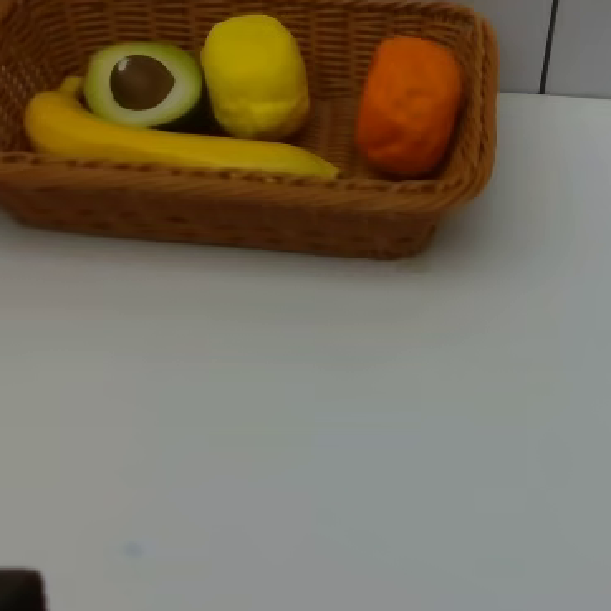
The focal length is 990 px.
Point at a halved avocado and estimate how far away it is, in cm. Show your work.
Location: (143, 83)
Opposite edges: (85, 85), (202, 85)
Size in pixels = 202 - 85 = 117 px
Actual size ≈ 6.8 cm
Distance from the camera = focal length · actual size / size in pixels = 990 · 6.8 / 117 = 57.5 cm
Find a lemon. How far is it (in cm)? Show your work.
Location: (252, 58)
Opposite edges: (242, 17), (271, 140)
Size in pixels = √((271 - 242)² + (140 - 17)²) = 126 px
Actual size ≈ 7.2 cm
Distance from the camera = focal length · actual size / size in pixels = 990 · 7.2 / 126 = 56.6 cm
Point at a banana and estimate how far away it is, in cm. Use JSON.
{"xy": [62, 128], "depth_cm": 54.2}
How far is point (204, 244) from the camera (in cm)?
55.7
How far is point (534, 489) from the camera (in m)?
0.457
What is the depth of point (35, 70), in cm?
60.6
